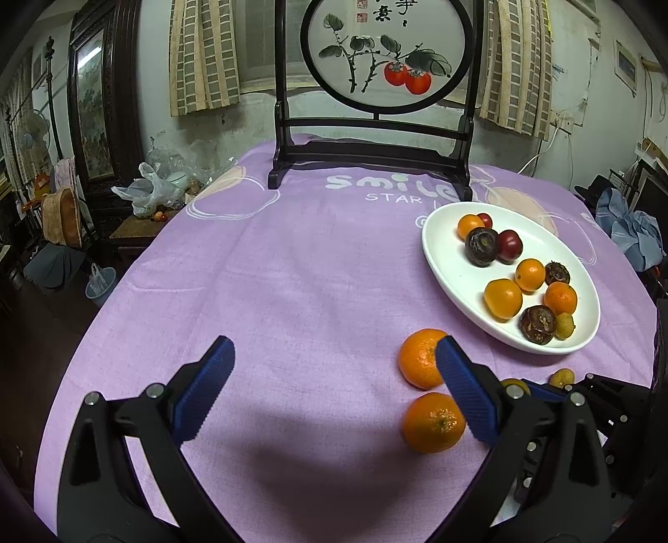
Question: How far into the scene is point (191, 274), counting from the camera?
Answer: 0.247 meters

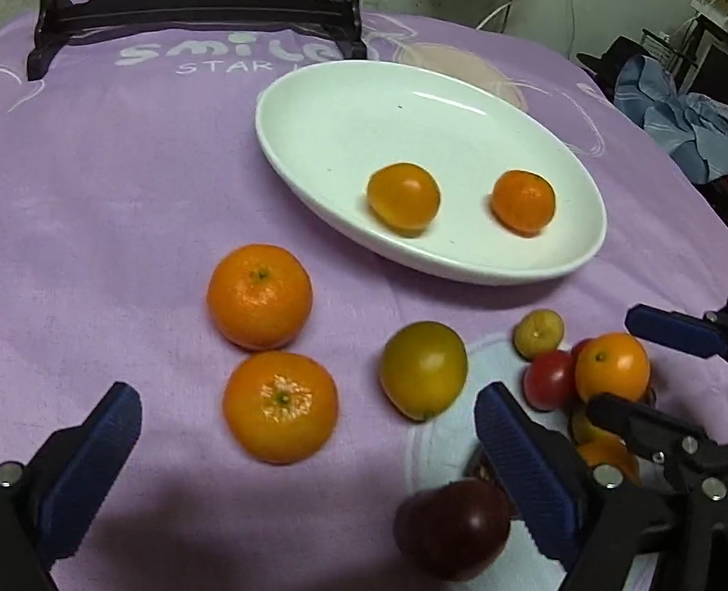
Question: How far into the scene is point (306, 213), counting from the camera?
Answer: 0.248 meters

